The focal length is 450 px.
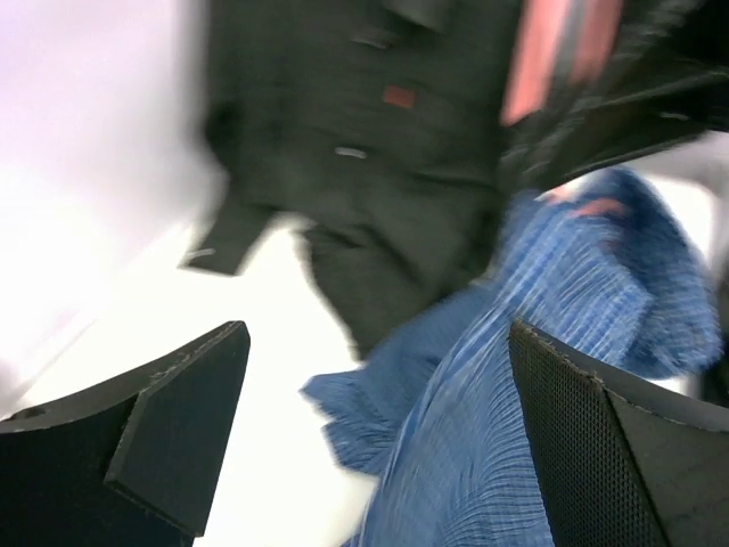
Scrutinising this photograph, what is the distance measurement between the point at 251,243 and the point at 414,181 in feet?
0.881

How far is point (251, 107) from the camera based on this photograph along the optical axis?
0.646 metres

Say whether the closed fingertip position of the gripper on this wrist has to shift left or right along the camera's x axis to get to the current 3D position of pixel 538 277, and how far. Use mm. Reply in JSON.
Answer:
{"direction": "right", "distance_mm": 71}

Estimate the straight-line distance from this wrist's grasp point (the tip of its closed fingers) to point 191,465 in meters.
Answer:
0.067

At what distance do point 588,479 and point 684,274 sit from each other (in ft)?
0.789

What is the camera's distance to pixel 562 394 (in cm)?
10.5

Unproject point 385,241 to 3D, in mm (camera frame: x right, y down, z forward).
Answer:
(21, -46, 621)

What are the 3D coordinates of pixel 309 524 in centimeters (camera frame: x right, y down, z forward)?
(-6.0, 24.7, 43.6)

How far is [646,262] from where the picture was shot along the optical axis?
11.52 inches

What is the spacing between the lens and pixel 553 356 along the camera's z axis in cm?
11.0

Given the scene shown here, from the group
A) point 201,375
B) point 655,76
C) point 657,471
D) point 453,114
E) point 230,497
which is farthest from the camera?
point 453,114

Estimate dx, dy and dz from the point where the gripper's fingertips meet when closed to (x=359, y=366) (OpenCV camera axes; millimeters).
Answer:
(-14, 92, 391)

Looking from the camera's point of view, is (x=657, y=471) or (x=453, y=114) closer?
(x=657, y=471)

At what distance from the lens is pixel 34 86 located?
505 millimetres

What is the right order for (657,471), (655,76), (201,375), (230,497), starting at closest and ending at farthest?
(657,471) → (201,375) → (655,76) → (230,497)

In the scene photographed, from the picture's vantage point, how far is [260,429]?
0.505 meters

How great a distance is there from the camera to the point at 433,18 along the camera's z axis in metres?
0.455

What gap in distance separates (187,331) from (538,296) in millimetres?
541

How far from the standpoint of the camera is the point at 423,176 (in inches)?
24.69

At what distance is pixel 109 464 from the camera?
75 millimetres

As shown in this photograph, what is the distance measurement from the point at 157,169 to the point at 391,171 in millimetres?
355

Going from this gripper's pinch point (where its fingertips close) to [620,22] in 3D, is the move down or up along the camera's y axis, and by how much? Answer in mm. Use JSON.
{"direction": "up", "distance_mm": 105}

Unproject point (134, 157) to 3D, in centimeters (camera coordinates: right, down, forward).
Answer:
(-34.0, -16.8, 63.7)

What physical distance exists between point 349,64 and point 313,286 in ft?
0.988

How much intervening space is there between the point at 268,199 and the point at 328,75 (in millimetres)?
203

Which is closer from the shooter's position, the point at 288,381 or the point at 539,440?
the point at 539,440

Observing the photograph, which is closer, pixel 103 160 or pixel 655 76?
pixel 655 76
